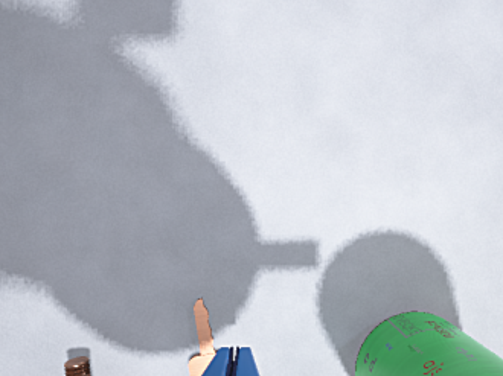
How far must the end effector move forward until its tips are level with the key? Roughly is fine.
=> 30 mm
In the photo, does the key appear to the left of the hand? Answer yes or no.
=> yes
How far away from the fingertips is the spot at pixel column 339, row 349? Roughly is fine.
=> 58 mm
